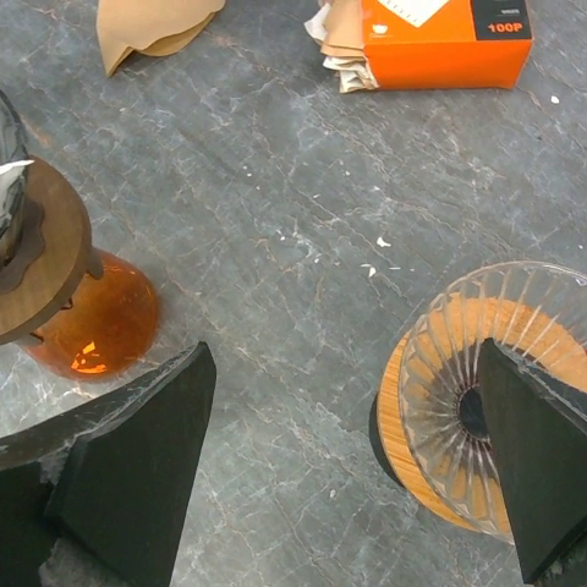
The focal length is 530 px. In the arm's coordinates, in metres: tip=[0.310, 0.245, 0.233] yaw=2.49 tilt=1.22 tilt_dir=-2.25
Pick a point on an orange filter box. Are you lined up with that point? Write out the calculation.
Orange filter box: at (442, 43)
Spot straight below the gripper: (329, 425)
Offset right in the image ≈ 0.082 m
Offset up in the image ≈ 0.277 m
Image right, in the arm's axes = (cos(yaw), sin(yaw)) = (cos(2.49), sin(2.49)) = (-0.795, 0.606)
Image up, in the arm's axes = (-sin(yaw), cos(yaw)) = (-0.606, -0.795)
Move = offset right × image right + offset up × image up = 0.082 × (-0.795, 0.606) + 0.277 × (-0.606, -0.795) = (-0.233, -0.171) m
Target = tip + move = (0.310, 0.245) + (-0.233, -0.171) = (0.077, 0.074) m
Distance to move = √((-0.233)² + (-0.171)²) = 0.289 m
Lined up (within 0.02 m)? 0.289 ≥ 0.02, so no
